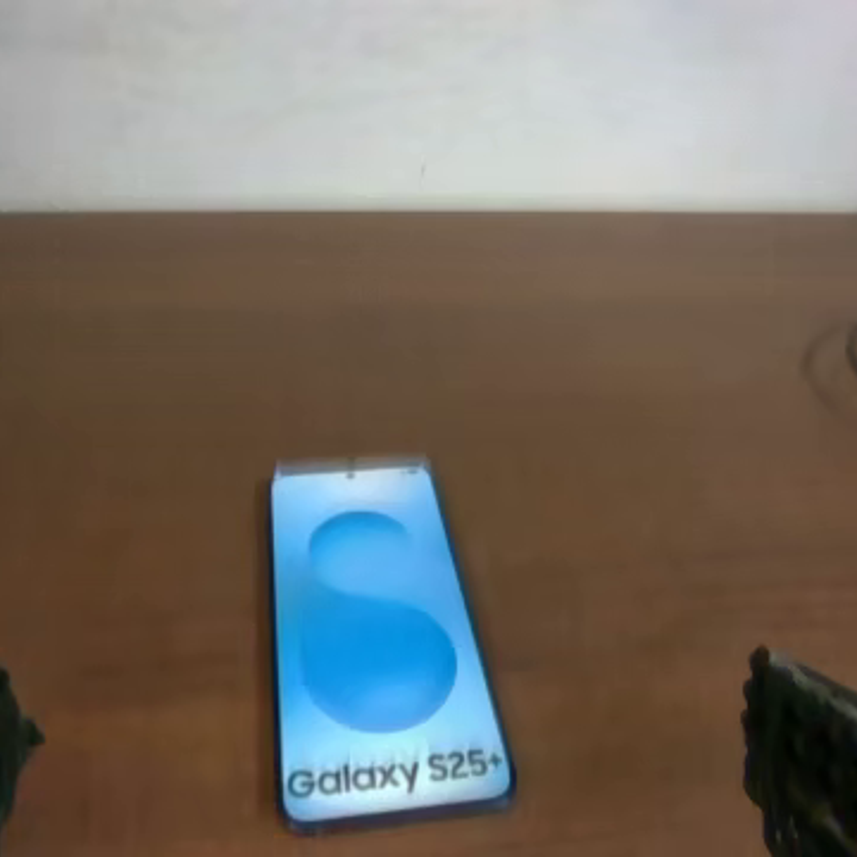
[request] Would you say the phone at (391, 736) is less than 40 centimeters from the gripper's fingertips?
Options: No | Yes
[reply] Yes
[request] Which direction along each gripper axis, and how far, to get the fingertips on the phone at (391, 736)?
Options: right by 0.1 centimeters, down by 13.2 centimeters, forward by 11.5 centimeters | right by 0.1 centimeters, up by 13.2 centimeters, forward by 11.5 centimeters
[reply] right by 0.1 centimeters, down by 13.2 centimeters, forward by 11.5 centimeters
